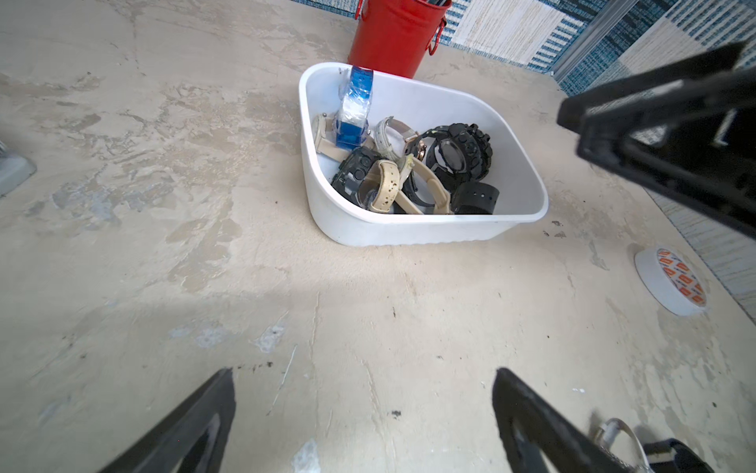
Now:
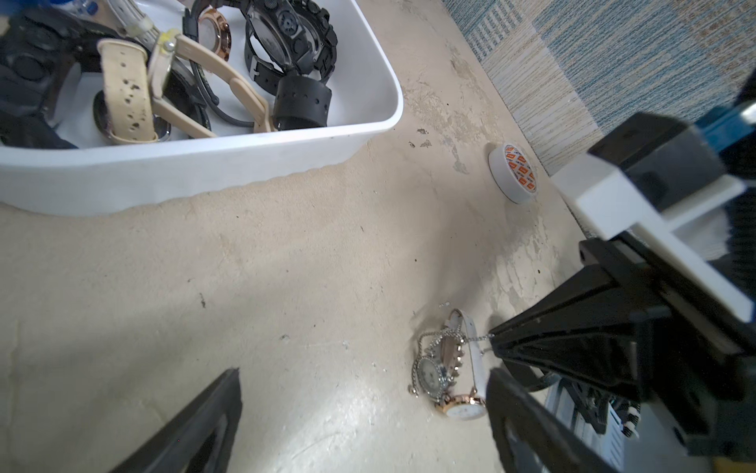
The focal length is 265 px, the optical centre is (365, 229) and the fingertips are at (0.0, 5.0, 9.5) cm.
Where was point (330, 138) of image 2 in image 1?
[495, 222]
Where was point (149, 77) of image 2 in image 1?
[400, 179]
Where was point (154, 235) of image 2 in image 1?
[373, 264]
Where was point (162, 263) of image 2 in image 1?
[376, 281]
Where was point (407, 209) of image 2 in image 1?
[540, 288]
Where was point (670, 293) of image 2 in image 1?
out of view
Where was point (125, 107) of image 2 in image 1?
[386, 193]
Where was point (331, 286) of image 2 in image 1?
[474, 333]
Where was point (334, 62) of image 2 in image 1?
[488, 168]
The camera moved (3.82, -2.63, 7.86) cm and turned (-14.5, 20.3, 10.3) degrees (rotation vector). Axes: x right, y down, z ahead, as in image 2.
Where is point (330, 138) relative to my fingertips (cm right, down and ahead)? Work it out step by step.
Same point in image 1: (495, 222)
Lens distortion: small
Corrected for the turn = (495, 222) rotated by (14.5, -20.3, -10.3) degrees = (386, 143)
Disparity in x = 386 - 330 = 56 px
Pixels from centre = 386 - 365 = 21 px
Depth = (focal length * move right - pixels from centre * move ahead) / disparity = (265 * 3.82 - 21 * 7.86) / 56 = (1012.3 - 165.06) / 56 = 847.24 / 56 = 15.1 cm
Right of the camera ≈ -2.0 cm
Down from the camera ≈ -4.9 cm
Offset = (right, down, depth) - fingertips = (-2.0, -4.9, 15.1) - (0.0, 5.0, 9.5) = (-2.0, -9.9, 5.6) cm
Between the fingers? no
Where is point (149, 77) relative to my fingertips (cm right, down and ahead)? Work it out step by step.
Same point in image 1: (400, 179)
Lens distortion: small
Corrected for the turn = (400, 179) rotated by (14.5, -20.3, -10.3) degrees = (286, 105)
Disparity in x = 286 - 149 = 137 px
Pixels from centre = 286 - 365 = -79 px
Depth = (focal length * move right - pixels from centre * move ahead) / disparity = (265 * 3.82 - (-79) * 7.86) / 137 = (1012.3 - (-620.94)) / 137 = 1633.24 / 137 = 11.9 cm
Right of the camera ≈ -9.7 cm
Down from the camera ≈ -6.4 cm
Offset = (right, down, depth) - fingertips = (-9.7, -6.4, 11.9) - (0.0, 5.0, 9.5) = (-9.7, -11.4, 2.4) cm
Between the fingers? no
